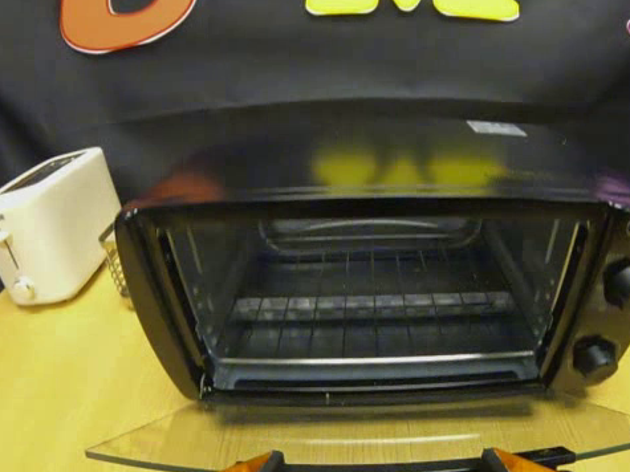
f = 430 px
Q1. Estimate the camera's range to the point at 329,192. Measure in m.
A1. 0.193 m.

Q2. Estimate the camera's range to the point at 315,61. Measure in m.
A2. 0.584 m.

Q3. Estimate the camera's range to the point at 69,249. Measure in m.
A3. 0.457 m.

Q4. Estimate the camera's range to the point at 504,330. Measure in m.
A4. 0.267 m.

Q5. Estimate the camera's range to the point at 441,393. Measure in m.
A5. 0.250 m.

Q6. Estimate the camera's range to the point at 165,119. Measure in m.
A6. 0.634 m.

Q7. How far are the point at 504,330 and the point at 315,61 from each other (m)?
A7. 0.506 m.

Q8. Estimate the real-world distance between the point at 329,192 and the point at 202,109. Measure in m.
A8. 0.513 m.

